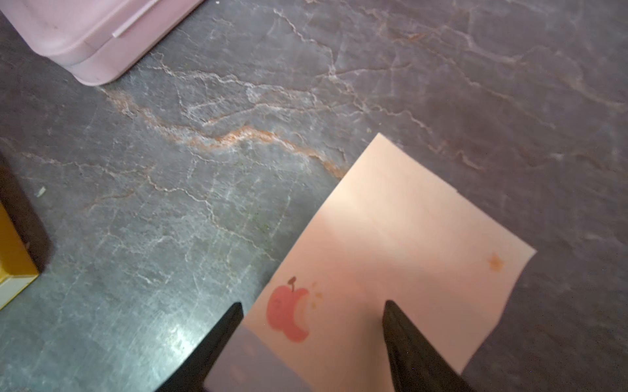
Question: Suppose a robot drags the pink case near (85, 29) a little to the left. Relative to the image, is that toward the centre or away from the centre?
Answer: away from the centre

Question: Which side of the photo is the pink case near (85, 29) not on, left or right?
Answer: right

